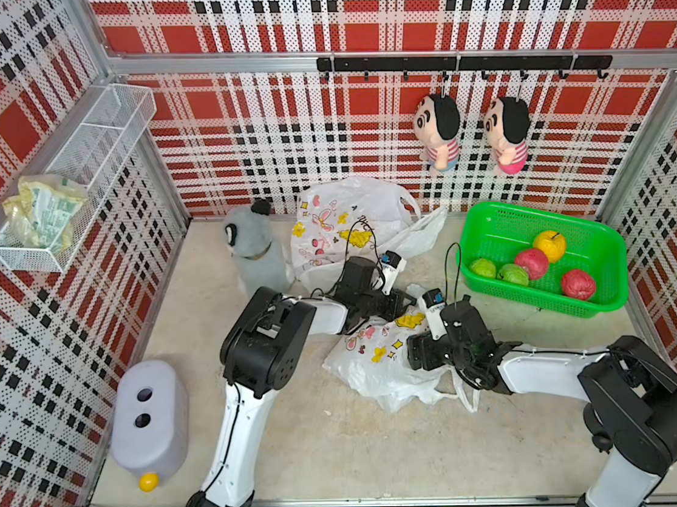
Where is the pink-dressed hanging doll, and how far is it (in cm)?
(507, 122), 94.0 cm
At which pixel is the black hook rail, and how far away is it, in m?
(561, 65), 0.903 m
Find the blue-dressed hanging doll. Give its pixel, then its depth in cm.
(437, 118), 92.5 cm
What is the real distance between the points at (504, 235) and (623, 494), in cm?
71.7
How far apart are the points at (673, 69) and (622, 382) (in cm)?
75.0
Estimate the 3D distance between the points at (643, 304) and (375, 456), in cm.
76.5
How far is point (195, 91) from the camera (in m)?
0.98
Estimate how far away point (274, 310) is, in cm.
66.4
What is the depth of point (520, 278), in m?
1.01
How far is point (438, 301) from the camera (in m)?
0.85
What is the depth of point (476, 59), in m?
0.90
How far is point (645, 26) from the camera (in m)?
0.88
